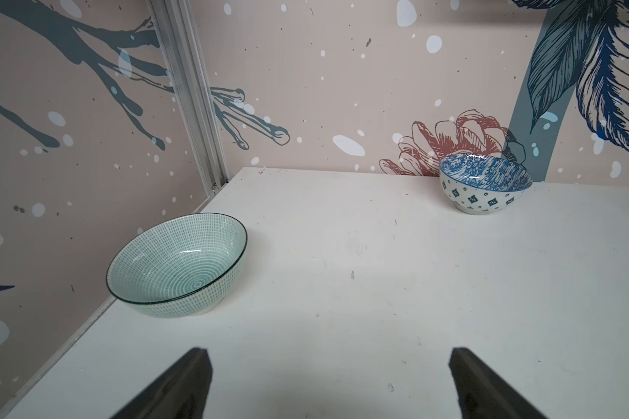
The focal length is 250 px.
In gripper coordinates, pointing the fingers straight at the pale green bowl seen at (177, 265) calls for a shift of 15.9 centimetres left and 7.0 centimetres down.
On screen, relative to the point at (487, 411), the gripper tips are higher.
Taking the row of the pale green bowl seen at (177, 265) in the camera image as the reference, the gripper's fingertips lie below it.
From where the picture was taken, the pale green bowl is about 25.7 centimetres away.
